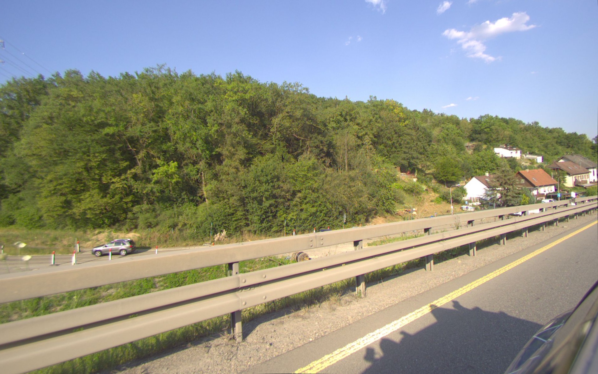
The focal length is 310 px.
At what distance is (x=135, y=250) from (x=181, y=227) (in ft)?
24.7

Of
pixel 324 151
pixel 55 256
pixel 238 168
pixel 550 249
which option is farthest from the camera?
pixel 324 151

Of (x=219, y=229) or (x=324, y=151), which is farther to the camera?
(x=324, y=151)

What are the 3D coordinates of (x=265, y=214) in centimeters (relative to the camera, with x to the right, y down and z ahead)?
(-436, 437, 4557)

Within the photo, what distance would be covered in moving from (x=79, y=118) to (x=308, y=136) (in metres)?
38.5

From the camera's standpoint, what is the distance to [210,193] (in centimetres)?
4720

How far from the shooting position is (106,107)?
45.7 meters

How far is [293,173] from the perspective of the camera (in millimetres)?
48943

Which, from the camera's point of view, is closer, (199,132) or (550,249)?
(550,249)

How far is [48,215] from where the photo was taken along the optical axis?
46.7 metres

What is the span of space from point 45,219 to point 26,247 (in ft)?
29.2

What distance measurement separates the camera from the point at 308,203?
4828cm

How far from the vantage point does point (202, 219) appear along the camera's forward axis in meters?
43.6

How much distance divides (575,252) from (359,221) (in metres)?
47.6

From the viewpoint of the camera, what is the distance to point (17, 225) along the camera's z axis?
48.7 m

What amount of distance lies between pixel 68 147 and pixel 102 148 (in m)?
4.48

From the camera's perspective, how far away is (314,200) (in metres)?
48.3

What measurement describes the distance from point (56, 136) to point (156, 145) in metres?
13.7

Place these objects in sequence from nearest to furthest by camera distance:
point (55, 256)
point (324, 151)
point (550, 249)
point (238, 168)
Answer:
1. point (550, 249)
2. point (55, 256)
3. point (238, 168)
4. point (324, 151)

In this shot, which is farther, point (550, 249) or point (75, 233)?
point (75, 233)

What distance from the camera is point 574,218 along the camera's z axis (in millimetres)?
13819

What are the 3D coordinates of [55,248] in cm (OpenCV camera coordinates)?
(-3101, 813, 4007)

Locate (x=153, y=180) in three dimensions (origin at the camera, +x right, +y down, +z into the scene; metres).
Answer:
(-20.24, -0.42, 44.15)
